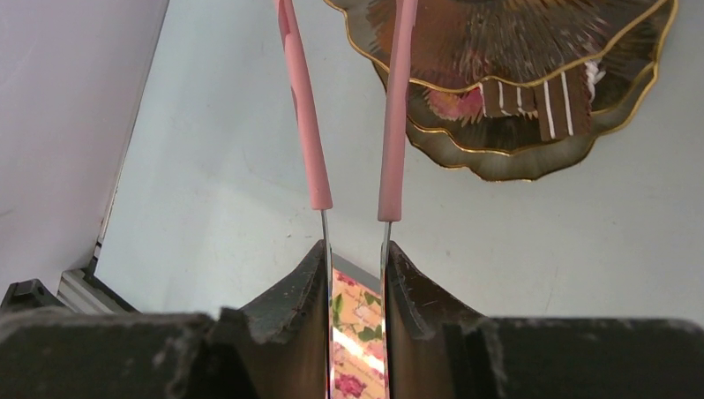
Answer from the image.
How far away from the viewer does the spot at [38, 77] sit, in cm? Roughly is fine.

around 56 centimetres

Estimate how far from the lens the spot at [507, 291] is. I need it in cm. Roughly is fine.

around 40 centimetres

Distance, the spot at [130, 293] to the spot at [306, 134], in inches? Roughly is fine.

around 26 inches

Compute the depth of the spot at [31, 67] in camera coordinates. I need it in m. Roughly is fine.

around 0.55 metres

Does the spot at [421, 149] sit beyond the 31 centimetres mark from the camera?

yes

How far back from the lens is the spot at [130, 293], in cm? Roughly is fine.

around 64 centimetres

